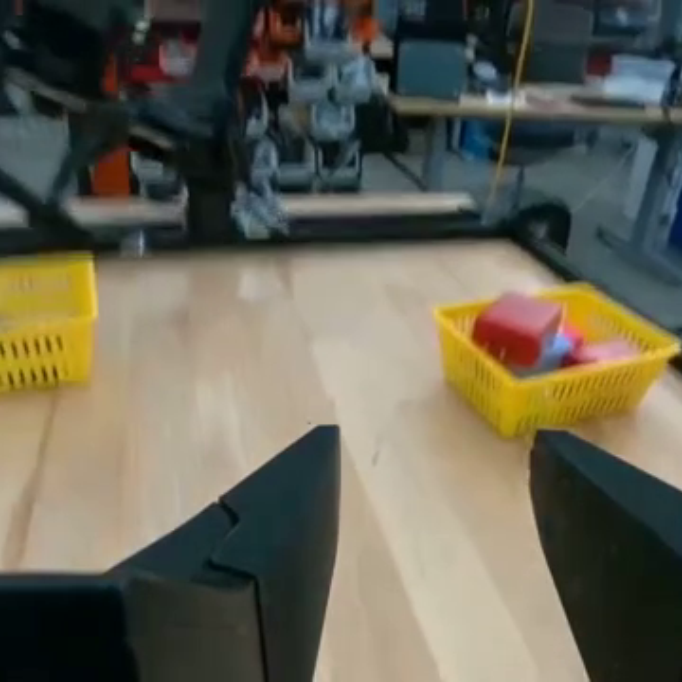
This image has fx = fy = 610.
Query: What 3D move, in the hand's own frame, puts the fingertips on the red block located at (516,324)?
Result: 8.5 centimetres right, 7.8 centimetres down and 29.9 centimetres forward
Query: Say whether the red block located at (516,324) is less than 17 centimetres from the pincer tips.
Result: no
